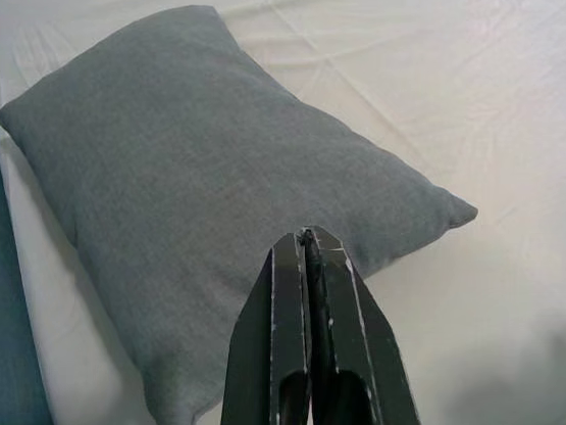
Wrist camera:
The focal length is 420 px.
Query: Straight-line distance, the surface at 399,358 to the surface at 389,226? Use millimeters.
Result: Close to 222 millimeters.
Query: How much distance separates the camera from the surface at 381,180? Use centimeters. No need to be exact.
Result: The depth is 29 centimeters.
